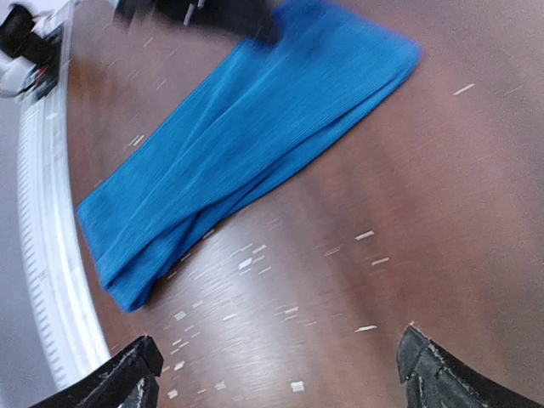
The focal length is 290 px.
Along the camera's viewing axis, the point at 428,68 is 21 centimeters out.
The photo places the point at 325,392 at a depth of 18 centimeters.
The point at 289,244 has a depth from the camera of 21 centimeters.
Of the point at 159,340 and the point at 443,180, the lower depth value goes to the point at 443,180.
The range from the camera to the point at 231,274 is 22 centimeters.
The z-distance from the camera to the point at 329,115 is 22 centimeters.
